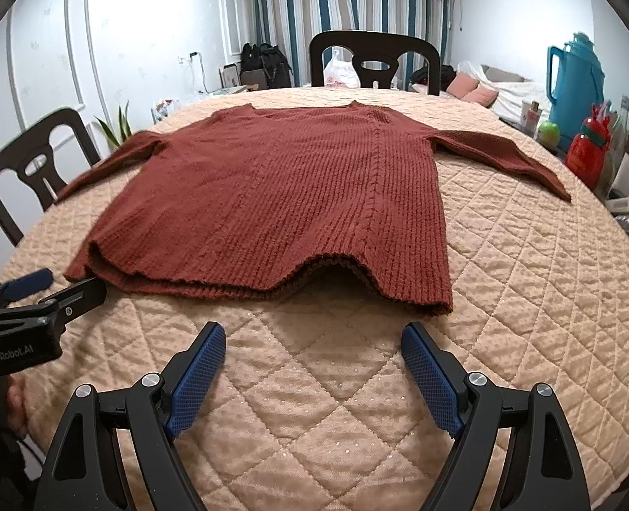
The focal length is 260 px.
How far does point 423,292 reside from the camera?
4.49 inches

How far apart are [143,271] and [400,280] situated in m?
0.150

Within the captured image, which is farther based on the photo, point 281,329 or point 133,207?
point 133,207

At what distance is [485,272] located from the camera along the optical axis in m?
0.136

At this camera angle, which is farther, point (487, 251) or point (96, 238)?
point (487, 251)

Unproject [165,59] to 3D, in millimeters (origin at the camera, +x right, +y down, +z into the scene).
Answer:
(-1272, -1695, 1487)

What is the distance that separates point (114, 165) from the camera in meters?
0.279

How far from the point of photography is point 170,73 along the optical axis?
63.23 inches

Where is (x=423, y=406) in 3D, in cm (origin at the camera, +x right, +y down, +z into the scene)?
(4.6, 6.3, 8.9)

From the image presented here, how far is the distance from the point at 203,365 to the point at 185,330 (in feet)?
0.137

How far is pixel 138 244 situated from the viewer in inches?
5.97

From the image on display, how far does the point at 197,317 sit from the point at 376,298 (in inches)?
3.72

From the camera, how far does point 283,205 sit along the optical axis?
0.178 m

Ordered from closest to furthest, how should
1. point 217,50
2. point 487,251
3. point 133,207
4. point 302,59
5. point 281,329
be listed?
point 281,329 < point 487,251 < point 133,207 < point 217,50 < point 302,59

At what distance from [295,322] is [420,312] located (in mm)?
63

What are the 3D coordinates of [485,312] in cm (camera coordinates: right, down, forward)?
(9.3, 3.1, 11.7)

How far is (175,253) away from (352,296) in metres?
0.112

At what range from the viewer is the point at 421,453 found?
0.242ft

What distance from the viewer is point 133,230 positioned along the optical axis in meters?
0.158

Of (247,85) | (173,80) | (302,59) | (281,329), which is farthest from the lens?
(302,59)

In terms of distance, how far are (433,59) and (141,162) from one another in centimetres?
78.8

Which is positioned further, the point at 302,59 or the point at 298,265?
the point at 302,59

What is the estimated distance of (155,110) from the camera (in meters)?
1.363
